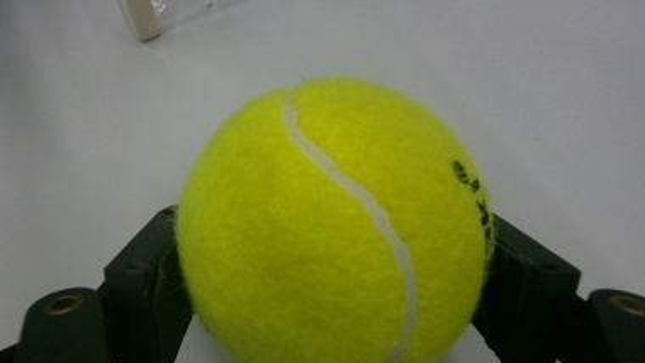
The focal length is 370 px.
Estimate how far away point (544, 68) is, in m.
0.146
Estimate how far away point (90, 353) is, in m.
0.052
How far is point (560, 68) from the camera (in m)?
0.145
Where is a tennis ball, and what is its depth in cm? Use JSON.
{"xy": [333, 229], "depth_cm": 5.2}
